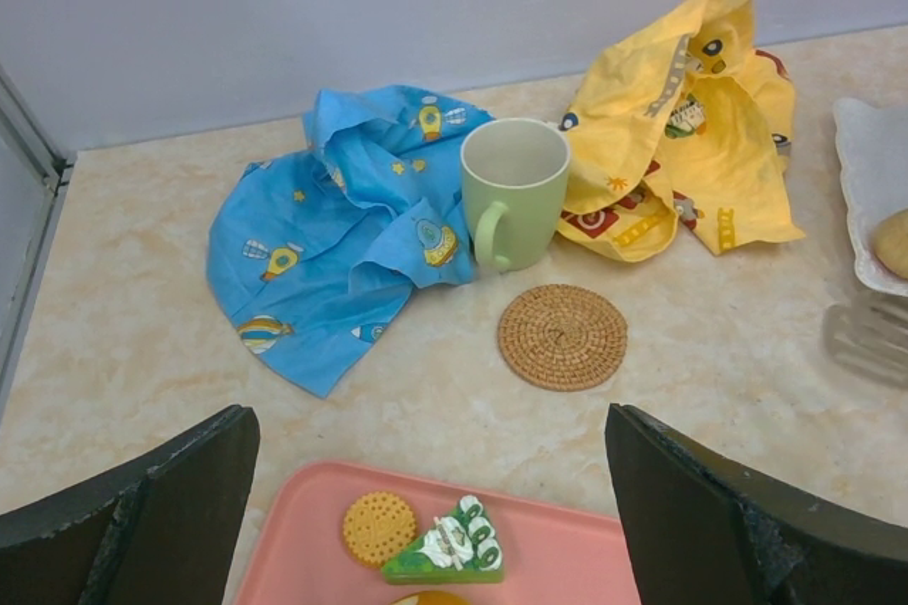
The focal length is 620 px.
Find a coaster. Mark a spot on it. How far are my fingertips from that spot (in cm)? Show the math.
Where the fingertips would meet: at (429, 420), depth ≈ 14.9 cm
Coaster: at (563, 330), depth ≈ 47.5 cm
Forward = object depth − fingertip depth = 47.5 − 14.9 = 32.6 cm
Right of the fingertips ≈ 10.4 cm
Down from the fingertips ≈ -2.8 cm
Total distance = √(forward² + right² + down²) = √(32.6² + 10.4² + (-2.8)²) = 34.3 cm
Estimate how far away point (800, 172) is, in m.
0.563
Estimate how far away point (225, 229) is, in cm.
52.1
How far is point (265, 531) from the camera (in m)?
0.394
